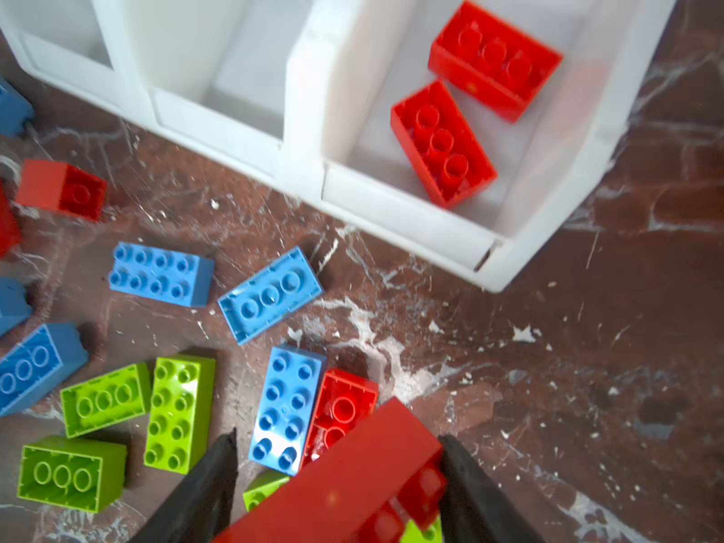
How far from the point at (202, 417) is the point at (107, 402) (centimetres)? 7.6 centimetres.
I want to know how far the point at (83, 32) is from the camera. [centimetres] 22.6 centimetres.
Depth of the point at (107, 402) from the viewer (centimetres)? 19.9 centimetres.
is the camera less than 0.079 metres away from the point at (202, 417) No.
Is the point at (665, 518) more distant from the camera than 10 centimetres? Yes.
